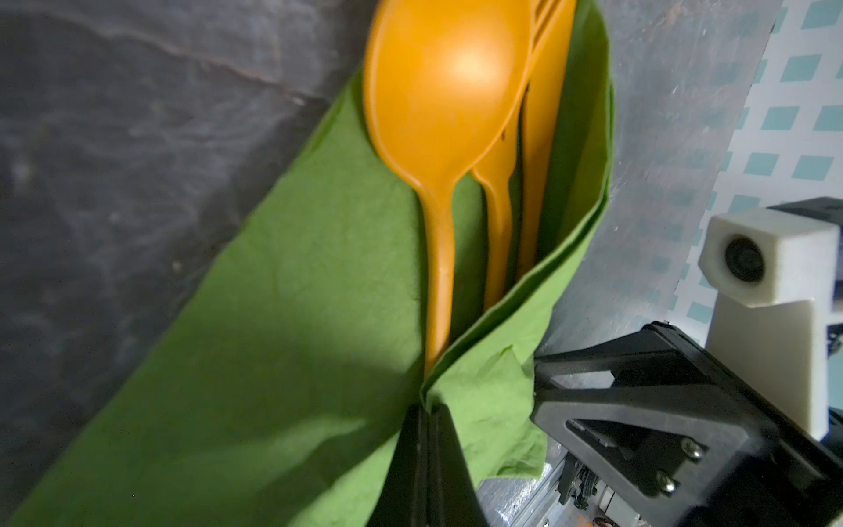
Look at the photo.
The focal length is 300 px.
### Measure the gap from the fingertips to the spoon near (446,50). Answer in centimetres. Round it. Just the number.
10

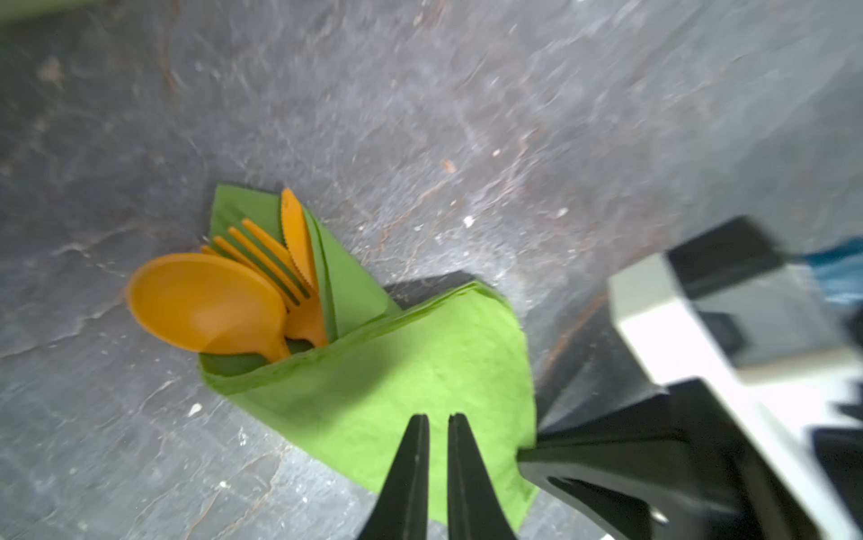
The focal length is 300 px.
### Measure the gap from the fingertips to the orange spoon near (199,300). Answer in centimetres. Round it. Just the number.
9

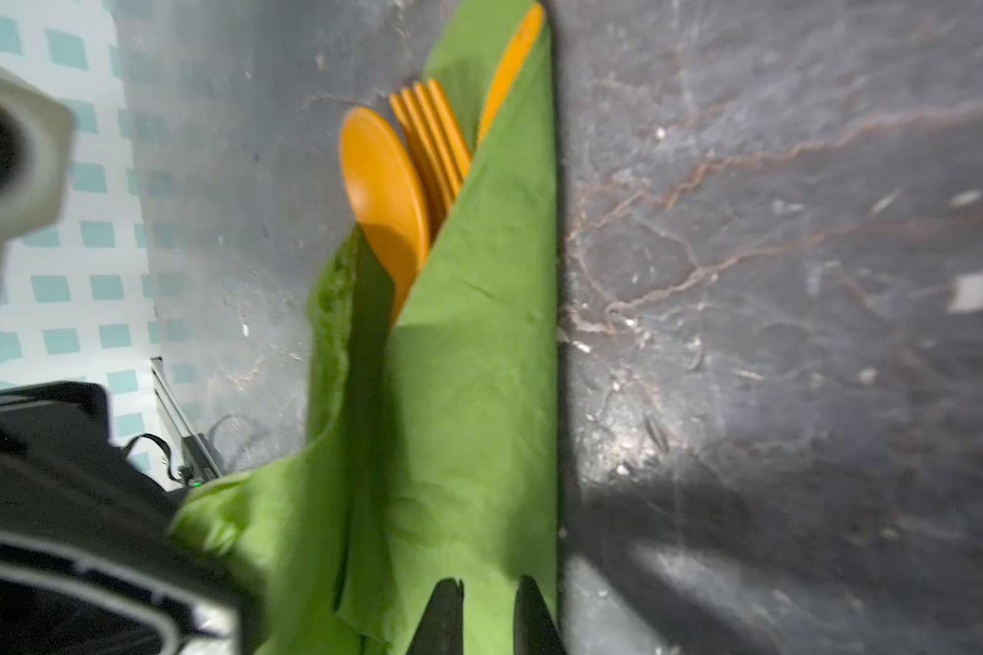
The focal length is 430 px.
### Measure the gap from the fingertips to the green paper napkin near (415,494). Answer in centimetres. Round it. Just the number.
3

